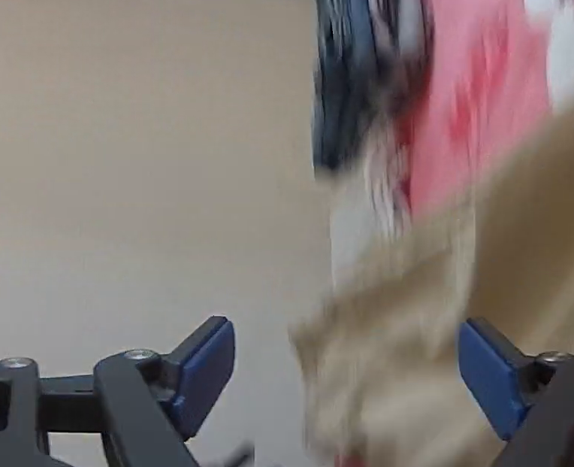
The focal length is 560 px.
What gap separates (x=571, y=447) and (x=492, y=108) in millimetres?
352

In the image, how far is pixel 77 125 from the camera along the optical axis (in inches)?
59.01

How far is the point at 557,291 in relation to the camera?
265 millimetres

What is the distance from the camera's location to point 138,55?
1.588 m

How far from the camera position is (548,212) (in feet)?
0.903

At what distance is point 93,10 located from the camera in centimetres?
159.2

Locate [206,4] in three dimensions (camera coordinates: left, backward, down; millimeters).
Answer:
(273, -1692, -731)

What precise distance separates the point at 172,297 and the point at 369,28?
1004 mm

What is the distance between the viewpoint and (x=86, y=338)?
136.7 centimetres

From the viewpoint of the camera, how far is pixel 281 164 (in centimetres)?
158.0

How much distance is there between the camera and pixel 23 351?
4.356 ft

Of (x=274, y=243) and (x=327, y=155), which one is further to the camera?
(x=274, y=243)

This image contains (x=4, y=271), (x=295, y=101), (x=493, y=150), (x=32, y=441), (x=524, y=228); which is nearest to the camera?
(x=32, y=441)

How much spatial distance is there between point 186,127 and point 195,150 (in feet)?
0.252

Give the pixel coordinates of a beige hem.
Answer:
(395, 373)

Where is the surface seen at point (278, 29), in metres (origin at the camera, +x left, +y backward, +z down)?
(0.036, -1.713, -0.650)

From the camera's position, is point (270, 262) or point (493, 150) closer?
point (493, 150)

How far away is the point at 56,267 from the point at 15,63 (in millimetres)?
638
